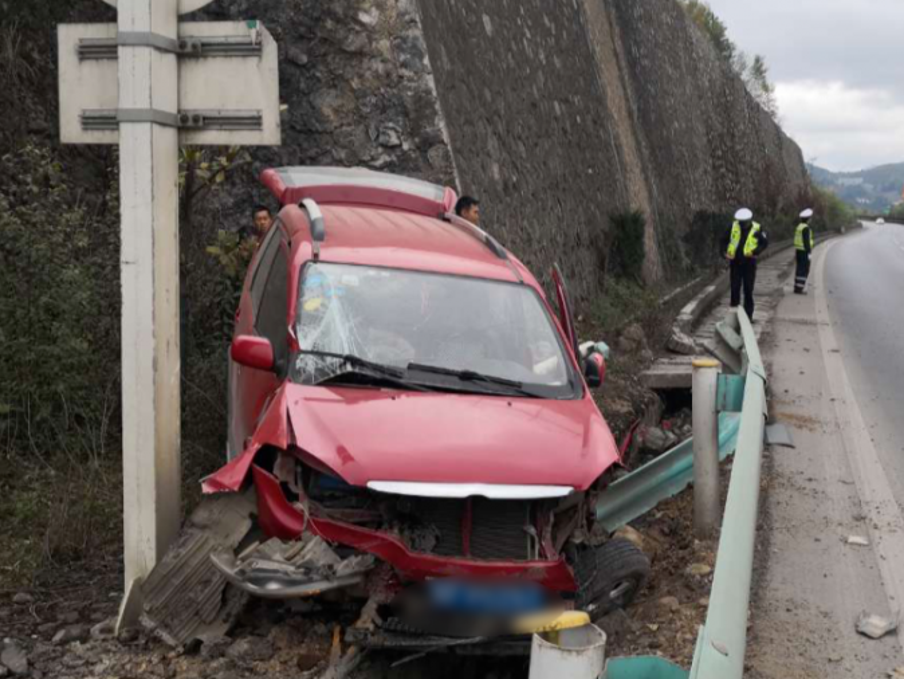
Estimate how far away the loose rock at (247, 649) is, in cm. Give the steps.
Opposite edges: (225, 650), (274, 650)
Real size ≈ 21.9 cm
Apparent size = 274 - 225 = 49 px
Focal length ≈ 1000 px
Depth = focal length × real size / apparent size = 1000 × 21.9 / 49 = 446.9 cm
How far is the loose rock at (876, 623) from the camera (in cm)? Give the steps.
Opposite edges: (855, 621), (895, 632)
Real size ≈ 20.0 cm
Apparent size = √((895 - 855)² + (632 - 621)²) = 41 px
Depth = focal length × real size / apparent size = 1000 × 20.0 / 41 = 487.8 cm
